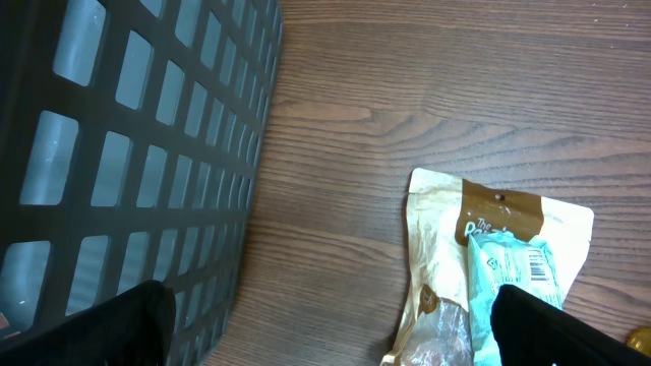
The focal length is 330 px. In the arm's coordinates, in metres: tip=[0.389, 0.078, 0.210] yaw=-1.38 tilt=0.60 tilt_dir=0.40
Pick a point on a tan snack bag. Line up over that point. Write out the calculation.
Tan snack bag: pixel (458, 208)
Spot straight below the gripper: (357, 249)
Offset right in the image ≈ 0.084 m
Offset up in the image ≈ 0.037 m
Image right, in the arm's axes = (cos(yaw), sin(yaw)) = (cos(-1.38), sin(-1.38)) = (0.190, -0.982)
Image up, in the arm's axes = (-sin(yaw), cos(yaw)) = (0.982, 0.190)
Move = offset right × image right + offset up × image up = 0.084 × (0.190, -0.982) + 0.037 × (0.982, 0.190) = (0.052, -0.075) m
New position = tip + move = (0.389, 0.078) + (0.052, -0.075) = (0.441, 0.003) m
Distance to move = √(0.052² + (-0.075)²) = 0.091 m
Lined up already (within 0.02 m)? 0.091 ≥ 0.02, so no
